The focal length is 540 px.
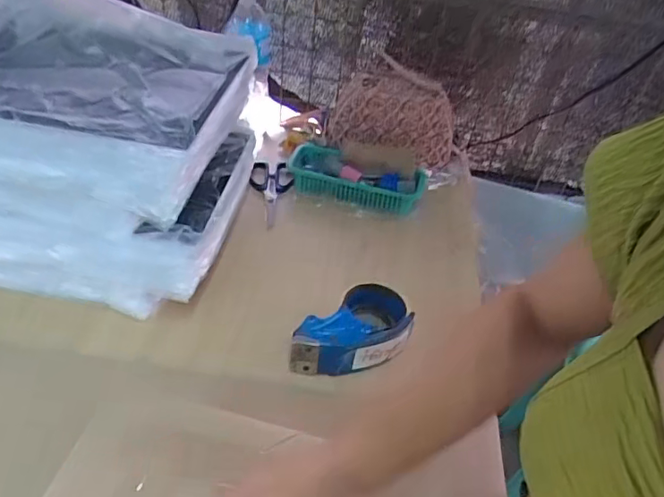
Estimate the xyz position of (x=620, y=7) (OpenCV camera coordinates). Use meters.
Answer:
(0.556, -0.465, 1.037)

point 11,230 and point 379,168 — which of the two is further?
point 379,168

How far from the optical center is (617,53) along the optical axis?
3.497 ft

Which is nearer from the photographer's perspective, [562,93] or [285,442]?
[285,442]

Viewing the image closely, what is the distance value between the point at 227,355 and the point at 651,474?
0.53 meters

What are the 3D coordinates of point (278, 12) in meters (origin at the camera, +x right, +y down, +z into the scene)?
(-0.103, -0.457, 1.040)

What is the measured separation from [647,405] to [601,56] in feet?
3.40

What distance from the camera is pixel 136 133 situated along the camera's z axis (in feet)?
1.83

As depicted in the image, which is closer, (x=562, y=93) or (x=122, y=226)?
(x=122, y=226)

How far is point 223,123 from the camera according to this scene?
0.68m

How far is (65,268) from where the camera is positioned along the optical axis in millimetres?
664

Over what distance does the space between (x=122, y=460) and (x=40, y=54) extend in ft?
1.56

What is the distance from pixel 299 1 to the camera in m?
1.05

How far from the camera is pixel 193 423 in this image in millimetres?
532

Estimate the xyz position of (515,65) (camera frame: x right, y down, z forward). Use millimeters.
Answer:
(373, -373, 1098)

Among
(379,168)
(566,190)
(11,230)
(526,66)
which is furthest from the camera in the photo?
(566,190)

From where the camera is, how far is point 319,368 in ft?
2.14

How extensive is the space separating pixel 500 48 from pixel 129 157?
829 millimetres

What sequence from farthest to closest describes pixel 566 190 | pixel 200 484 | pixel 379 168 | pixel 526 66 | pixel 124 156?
pixel 566 190, pixel 526 66, pixel 379 168, pixel 124 156, pixel 200 484

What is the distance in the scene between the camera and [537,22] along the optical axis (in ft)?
3.48

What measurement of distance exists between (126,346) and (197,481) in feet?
0.79

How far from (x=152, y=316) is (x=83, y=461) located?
227 mm

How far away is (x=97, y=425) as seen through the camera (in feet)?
1.71
